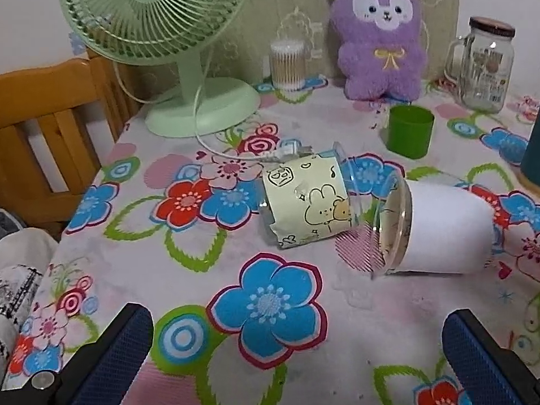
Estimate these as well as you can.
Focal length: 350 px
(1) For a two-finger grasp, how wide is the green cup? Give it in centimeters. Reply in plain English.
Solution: About 5 cm across.
